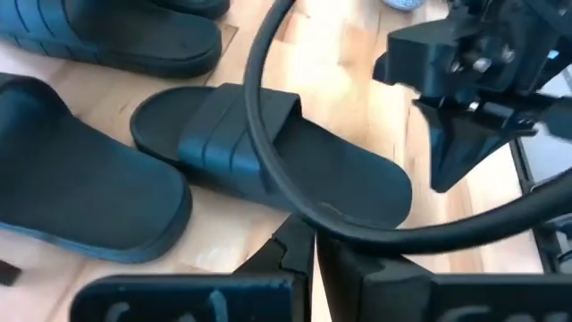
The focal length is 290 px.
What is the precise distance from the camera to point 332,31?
425 mm

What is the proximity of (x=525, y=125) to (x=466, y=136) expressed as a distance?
0.114 ft

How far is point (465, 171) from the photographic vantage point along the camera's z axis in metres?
0.231

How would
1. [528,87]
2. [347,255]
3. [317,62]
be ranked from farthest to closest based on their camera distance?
[317,62] → [528,87] → [347,255]

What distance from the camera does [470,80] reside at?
18.0 cm

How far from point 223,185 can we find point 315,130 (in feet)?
0.340

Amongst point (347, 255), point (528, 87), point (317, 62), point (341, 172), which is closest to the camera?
point (347, 255)

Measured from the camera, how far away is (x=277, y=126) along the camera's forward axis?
0.790ft

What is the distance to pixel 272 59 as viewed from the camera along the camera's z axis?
1.186 ft

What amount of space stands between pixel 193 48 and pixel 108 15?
9.8 centimetres

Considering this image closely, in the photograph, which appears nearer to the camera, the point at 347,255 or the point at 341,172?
the point at 347,255

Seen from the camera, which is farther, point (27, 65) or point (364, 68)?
point (364, 68)

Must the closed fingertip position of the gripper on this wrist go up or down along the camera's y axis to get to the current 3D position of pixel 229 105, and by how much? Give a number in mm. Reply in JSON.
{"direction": "up", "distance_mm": 68}

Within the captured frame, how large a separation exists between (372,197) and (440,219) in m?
0.097

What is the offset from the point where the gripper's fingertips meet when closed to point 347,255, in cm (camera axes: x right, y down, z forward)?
(0.4, 0.2, -4.2)

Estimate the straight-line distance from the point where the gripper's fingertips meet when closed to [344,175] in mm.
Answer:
153

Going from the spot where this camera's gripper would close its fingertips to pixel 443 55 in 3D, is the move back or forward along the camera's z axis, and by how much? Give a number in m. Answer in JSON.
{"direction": "forward", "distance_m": 0.053}

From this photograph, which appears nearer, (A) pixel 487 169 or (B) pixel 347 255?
(B) pixel 347 255

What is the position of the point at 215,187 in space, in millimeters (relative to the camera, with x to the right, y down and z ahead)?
(-61, 20, 242)

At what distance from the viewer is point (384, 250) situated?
0.219 ft

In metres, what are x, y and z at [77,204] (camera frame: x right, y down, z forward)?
(-0.142, 0.027, 0.192)

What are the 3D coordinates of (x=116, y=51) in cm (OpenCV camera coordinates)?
(-17.1, -11.2, 28.5)

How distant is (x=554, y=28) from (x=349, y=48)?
0.270 meters

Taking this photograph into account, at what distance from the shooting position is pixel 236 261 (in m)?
0.225

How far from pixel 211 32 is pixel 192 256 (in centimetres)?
24.8

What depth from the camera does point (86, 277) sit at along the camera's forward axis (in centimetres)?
19.6

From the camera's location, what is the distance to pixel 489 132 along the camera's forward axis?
0.199 meters
